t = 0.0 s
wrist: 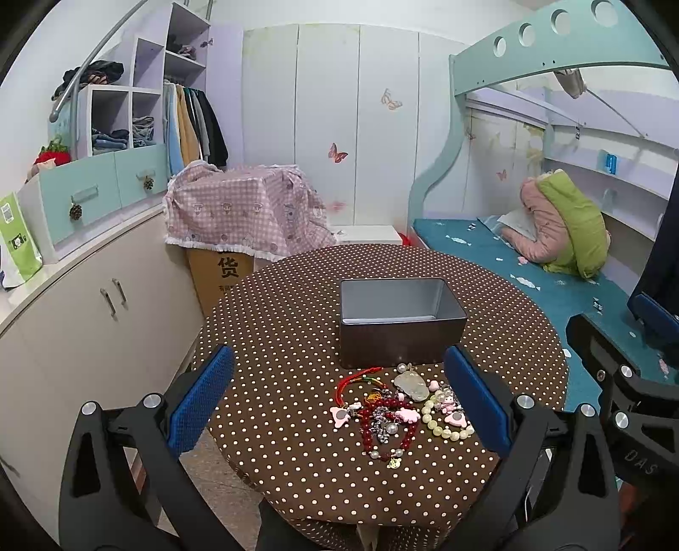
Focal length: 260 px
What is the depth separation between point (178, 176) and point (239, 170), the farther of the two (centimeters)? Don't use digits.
Twenty-six centimetres.
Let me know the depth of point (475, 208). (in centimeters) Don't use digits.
One hundred sixty-eight centimetres.
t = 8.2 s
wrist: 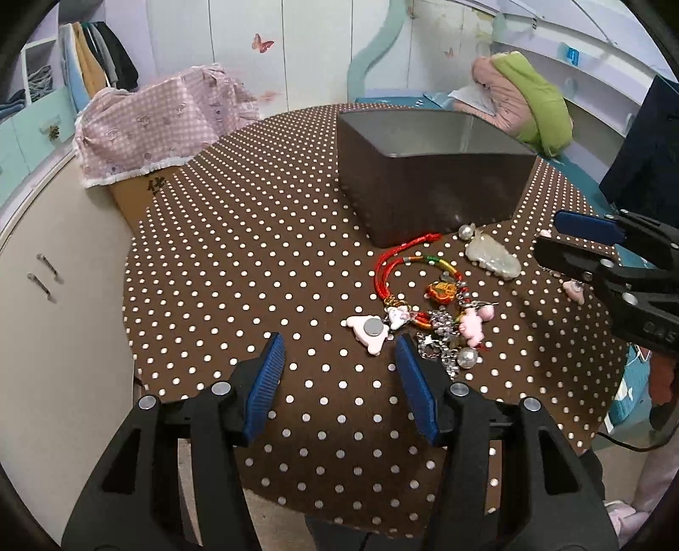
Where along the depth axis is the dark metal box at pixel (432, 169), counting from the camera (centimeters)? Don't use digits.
Thirteen centimetres.
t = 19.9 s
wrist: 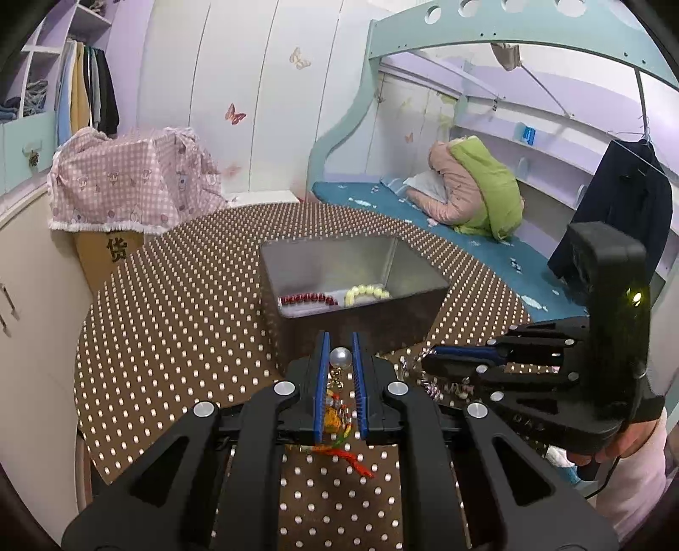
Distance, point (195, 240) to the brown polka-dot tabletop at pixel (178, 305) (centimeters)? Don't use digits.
Fourteen centimetres.
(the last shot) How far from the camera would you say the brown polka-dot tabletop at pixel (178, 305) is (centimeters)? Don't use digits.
Twenty-three centimetres.
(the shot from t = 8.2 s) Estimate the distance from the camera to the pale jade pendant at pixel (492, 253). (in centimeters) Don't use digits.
Sixteen centimetres.
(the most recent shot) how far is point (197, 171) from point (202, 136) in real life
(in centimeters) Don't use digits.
Thirty-five centimetres.
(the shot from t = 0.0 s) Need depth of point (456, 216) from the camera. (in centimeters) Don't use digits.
One hundred seventy-two centimetres.
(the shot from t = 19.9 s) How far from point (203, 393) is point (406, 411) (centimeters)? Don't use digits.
Sixteen centimetres.
